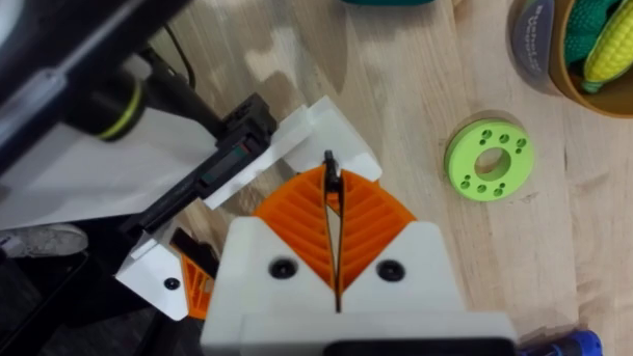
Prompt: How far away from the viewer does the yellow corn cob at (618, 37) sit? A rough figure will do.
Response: 29 centimeters

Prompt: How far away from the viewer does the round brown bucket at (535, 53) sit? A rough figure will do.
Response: 30 centimeters

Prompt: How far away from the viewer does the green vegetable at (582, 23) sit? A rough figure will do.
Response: 28 centimeters

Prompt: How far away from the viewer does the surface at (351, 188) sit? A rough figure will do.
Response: 16 centimeters

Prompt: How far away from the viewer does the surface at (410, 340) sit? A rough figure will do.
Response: 9 centimeters

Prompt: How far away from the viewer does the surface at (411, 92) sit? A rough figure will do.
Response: 37 centimeters

